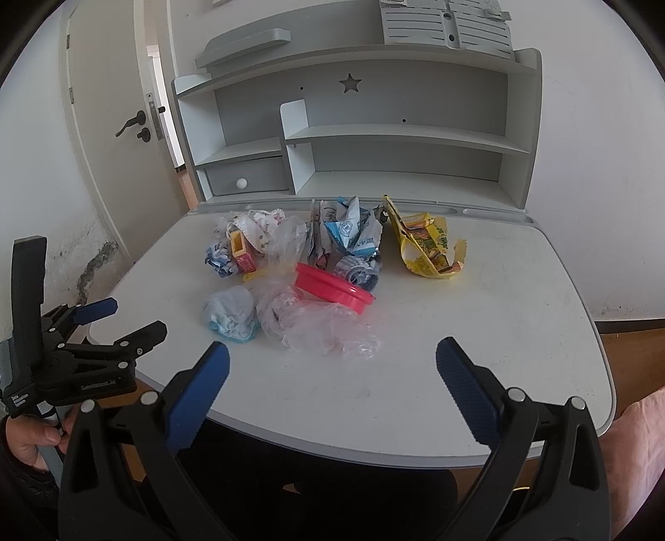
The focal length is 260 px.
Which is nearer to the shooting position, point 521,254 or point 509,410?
point 509,410

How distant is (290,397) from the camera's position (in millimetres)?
212

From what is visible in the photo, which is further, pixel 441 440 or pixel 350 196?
pixel 350 196

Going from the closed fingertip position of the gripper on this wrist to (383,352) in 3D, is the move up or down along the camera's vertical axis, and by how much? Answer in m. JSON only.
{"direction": "down", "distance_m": 0.040}

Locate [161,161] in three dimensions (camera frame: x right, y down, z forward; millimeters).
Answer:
(-560, -366, 629)

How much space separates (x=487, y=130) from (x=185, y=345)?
0.704 metres

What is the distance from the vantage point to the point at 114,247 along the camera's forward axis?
3.589ft

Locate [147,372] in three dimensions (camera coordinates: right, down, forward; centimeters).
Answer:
(-22.7, 12.0, 23.3)

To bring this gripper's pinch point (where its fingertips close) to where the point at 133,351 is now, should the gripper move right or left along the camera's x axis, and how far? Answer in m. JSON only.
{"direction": "left", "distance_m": 0.146}

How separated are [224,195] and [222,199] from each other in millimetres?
20

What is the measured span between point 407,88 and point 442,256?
409 millimetres

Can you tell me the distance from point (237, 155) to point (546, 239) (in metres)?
0.652

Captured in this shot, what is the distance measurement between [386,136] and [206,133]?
1.506ft

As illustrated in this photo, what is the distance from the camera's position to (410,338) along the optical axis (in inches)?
9.68

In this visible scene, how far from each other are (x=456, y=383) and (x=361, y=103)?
586mm

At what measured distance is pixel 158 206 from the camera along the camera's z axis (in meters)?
0.751

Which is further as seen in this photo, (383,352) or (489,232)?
(489,232)

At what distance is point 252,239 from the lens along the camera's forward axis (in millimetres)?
325

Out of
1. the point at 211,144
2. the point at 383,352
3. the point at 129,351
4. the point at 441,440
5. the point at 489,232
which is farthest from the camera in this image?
the point at 211,144

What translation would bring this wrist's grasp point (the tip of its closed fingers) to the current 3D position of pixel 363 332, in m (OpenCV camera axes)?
(0.030, 0.023, 0.127)

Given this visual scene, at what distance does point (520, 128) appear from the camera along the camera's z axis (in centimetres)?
35.6

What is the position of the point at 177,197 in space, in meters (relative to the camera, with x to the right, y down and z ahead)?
(-0.528, -0.259, 0.721)

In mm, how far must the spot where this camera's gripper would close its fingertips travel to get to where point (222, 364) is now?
59

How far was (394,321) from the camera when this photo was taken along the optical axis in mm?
264

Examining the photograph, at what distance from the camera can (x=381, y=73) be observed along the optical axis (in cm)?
42.6

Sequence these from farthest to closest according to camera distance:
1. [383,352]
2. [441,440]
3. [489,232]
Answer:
[489,232], [383,352], [441,440]

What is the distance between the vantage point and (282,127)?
16.83 inches
